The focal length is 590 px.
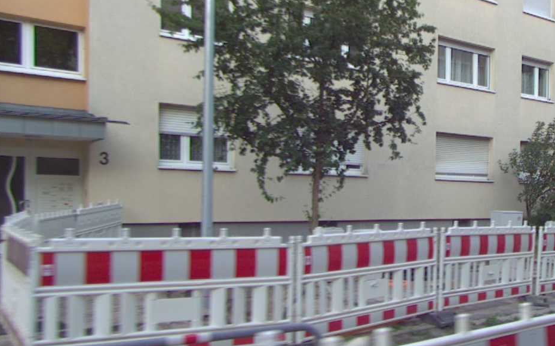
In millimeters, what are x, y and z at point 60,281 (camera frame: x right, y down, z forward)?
(-1629, 808, 4872)

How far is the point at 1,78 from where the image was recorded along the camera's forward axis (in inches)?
490

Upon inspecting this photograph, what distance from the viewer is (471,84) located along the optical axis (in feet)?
57.7

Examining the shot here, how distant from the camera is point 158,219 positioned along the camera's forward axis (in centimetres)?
1340

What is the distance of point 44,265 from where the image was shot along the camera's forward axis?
4.90 metres

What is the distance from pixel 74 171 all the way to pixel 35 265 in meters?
8.91

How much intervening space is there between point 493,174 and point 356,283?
10.3m

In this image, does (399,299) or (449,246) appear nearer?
(449,246)

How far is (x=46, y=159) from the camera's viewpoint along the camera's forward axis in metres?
13.2

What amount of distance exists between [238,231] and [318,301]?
587 centimetres

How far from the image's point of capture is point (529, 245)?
314 inches

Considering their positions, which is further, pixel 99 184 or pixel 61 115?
pixel 99 184

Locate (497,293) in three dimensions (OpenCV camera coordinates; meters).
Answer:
(2.94, 1.54, 7.50)

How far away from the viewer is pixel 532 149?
651 inches

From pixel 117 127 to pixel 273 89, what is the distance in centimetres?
339

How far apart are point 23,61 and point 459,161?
1189cm

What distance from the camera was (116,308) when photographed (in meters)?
7.93

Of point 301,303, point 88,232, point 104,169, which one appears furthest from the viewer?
point 104,169

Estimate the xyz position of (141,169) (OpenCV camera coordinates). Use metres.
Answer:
(-2.79, -0.06, 13.28)

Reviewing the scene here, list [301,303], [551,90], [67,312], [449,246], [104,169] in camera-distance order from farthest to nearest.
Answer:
[551,90]
[104,169]
[301,303]
[67,312]
[449,246]

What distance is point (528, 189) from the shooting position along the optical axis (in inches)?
654

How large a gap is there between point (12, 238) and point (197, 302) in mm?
3145
